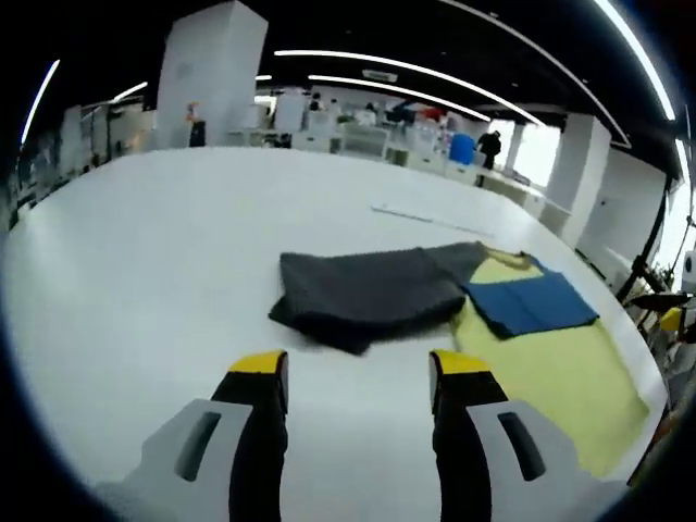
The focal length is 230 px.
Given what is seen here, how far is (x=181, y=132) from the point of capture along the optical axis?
1047 mm

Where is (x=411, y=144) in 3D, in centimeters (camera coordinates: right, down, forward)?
(57.0, -118.0, 221.0)

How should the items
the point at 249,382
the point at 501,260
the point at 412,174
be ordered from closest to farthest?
the point at 249,382 → the point at 501,260 → the point at 412,174

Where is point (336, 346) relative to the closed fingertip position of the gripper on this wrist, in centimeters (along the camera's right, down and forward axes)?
(-1.4, 2.1, 4.8)

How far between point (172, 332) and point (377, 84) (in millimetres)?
6873

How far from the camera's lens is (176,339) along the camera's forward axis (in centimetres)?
13.5

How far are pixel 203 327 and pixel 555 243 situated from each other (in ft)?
2.94

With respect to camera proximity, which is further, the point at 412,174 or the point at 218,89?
the point at 218,89

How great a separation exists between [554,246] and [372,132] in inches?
75.07

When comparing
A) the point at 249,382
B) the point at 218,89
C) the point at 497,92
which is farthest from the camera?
the point at 497,92

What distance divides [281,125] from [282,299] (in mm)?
2383

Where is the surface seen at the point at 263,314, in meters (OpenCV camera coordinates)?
(-0.082, 0.052, 0.184)

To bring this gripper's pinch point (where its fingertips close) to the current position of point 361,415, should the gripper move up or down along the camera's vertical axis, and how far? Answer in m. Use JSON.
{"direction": "down", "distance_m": 0.055}

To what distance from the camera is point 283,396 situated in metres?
0.08

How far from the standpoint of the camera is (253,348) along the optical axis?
0.503 feet

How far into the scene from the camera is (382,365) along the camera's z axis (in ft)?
0.54

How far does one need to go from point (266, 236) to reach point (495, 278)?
32.6 centimetres

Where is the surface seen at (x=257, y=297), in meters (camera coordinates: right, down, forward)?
(-0.094, 0.039, 0.199)

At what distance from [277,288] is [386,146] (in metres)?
2.16

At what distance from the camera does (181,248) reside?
231 millimetres

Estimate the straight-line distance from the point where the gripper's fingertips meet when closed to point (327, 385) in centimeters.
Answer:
4.7

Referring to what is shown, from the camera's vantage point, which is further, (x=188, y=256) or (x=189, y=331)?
(x=188, y=256)

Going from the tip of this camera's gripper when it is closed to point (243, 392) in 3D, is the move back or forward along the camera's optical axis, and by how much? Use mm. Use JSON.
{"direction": "back", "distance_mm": 56}

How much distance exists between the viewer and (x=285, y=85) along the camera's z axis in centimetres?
455.0

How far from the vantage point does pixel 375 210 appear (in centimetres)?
43.7

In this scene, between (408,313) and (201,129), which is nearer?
(408,313)

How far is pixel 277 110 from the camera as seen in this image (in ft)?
6.26
